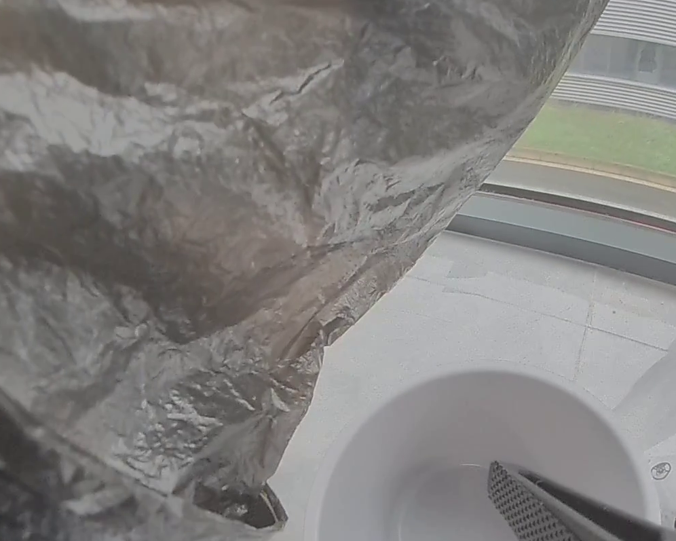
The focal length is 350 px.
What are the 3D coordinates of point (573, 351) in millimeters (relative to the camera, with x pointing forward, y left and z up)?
(447, -339, -111)

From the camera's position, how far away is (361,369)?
1.741 ft

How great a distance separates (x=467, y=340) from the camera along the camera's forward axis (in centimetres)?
51.0

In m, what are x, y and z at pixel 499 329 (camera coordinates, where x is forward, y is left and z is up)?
(0.505, -0.244, -0.087)

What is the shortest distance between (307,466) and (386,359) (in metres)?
0.20

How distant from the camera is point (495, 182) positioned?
63.1cm

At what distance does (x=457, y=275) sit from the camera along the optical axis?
0.59m

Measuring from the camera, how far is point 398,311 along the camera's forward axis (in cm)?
58.1

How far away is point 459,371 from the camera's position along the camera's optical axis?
0.24m

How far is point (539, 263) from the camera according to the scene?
556 mm

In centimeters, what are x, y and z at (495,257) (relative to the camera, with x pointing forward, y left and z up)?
(59.0, -27.5, 2.4)

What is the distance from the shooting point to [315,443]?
0.47m

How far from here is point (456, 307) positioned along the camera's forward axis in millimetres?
552
